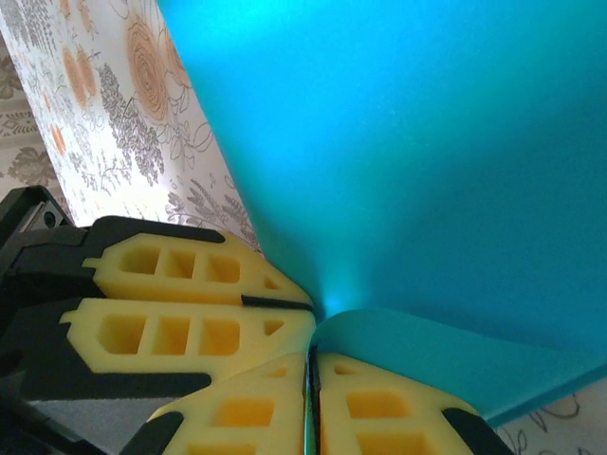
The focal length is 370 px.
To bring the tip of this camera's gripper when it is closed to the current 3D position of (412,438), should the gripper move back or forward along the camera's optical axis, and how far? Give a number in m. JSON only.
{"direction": "back", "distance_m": 0.035}

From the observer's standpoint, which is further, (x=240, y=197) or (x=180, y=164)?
(x=180, y=164)

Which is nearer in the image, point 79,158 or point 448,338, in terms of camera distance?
point 448,338

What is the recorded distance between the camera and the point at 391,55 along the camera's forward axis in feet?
0.216

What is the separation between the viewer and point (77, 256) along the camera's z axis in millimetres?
101

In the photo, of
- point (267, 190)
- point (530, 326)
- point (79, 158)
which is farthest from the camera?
point (79, 158)

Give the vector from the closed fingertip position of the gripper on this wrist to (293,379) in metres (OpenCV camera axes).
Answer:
(-0.004, -0.005, -0.019)

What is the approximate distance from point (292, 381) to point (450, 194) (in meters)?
0.047

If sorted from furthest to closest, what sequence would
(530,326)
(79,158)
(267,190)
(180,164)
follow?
(79,158)
(180,164)
(267,190)
(530,326)

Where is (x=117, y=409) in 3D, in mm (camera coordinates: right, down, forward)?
(-42, 40, 81)

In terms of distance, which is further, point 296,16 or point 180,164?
point 180,164

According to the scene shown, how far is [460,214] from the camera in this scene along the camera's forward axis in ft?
0.220

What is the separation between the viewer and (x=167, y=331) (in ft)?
0.313

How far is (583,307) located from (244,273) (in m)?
0.083

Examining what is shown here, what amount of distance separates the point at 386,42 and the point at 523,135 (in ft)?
0.094

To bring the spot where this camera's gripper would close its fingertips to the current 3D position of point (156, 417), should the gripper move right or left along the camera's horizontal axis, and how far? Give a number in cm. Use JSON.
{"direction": "left", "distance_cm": 2.6}

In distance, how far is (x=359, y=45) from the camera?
0.229 ft

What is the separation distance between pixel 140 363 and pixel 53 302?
0.097 feet

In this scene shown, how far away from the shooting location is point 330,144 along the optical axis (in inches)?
3.35

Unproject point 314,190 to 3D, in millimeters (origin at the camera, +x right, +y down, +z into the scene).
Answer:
(2, -9, 95)

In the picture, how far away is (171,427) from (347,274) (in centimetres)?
5.3

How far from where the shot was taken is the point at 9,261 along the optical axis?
9.8cm

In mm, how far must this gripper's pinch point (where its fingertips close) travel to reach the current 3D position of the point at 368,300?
23

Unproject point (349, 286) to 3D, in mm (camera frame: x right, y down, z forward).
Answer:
(11, 16, 98)

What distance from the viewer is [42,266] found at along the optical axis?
97mm

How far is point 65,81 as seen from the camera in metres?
0.289

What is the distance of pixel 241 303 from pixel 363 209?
47 millimetres
